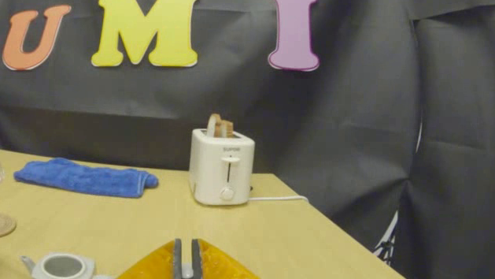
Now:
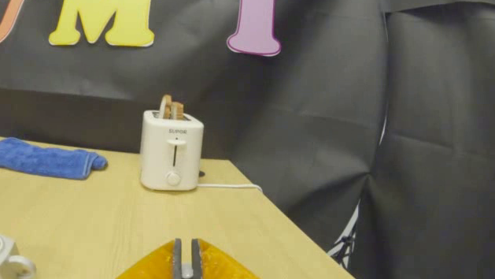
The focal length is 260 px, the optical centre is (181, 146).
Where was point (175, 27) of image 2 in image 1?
[216, 46]
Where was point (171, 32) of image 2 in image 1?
[214, 51]
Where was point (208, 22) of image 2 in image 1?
[249, 40]
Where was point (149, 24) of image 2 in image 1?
[191, 44]
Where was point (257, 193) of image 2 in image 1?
[304, 204]
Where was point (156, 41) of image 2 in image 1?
[200, 60]
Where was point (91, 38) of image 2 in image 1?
[135, 59]
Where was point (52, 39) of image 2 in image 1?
[95, 61]
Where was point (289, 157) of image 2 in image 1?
[332, 168]
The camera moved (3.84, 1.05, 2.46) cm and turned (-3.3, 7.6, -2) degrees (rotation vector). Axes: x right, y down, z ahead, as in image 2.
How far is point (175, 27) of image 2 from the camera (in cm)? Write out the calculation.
Match in image 1: (216, 46)
Lens distortion: too large to triangulate
Estimated depth ≈ 64.7 cm
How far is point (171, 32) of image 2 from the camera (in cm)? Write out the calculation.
Match in image 1: (214, 51)
Lens distortion: too large to triangulate
Estimated depth ≈ 65.2 cm
